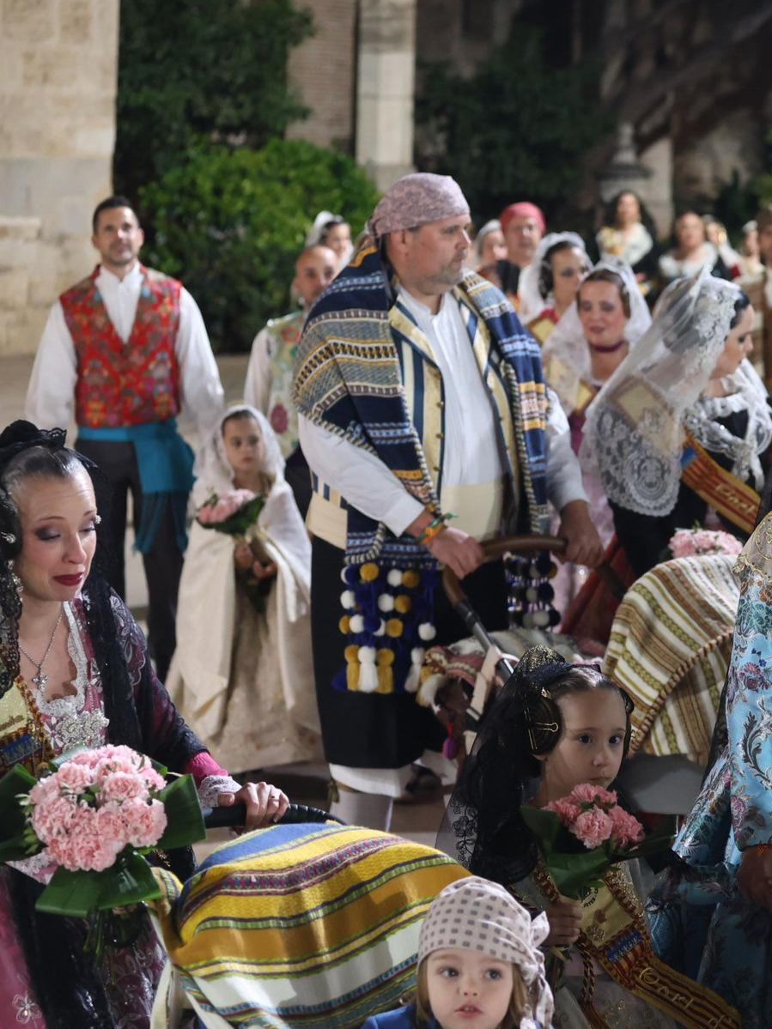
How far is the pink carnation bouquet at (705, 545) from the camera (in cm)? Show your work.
Edges: (668, 547), (741, 543)
Real size ≈ 18.8 cm
Size in pixels = √((741 - 668)² + (547 - 543)²) = 73 px
Focal length ≈ 2280 px
Distance from the camera = focal length · real size / size in pixels = 2280 · 18.8 / 73 = 587.2 cm
